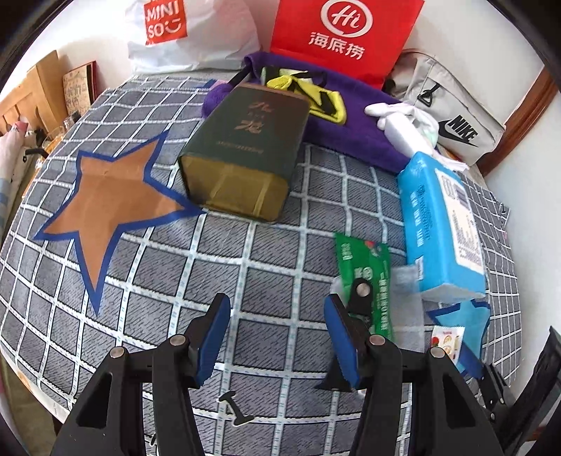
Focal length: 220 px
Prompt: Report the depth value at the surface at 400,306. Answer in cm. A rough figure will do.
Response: around 17 centimetres

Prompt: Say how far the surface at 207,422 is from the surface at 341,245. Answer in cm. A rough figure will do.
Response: around 18 centimetres

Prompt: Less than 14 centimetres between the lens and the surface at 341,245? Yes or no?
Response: no

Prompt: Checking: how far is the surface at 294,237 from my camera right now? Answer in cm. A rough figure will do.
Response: around 18 centimetres

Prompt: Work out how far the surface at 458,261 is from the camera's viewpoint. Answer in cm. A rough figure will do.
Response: around 14 centimetres

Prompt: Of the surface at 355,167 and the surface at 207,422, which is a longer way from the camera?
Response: the surface at 355,167

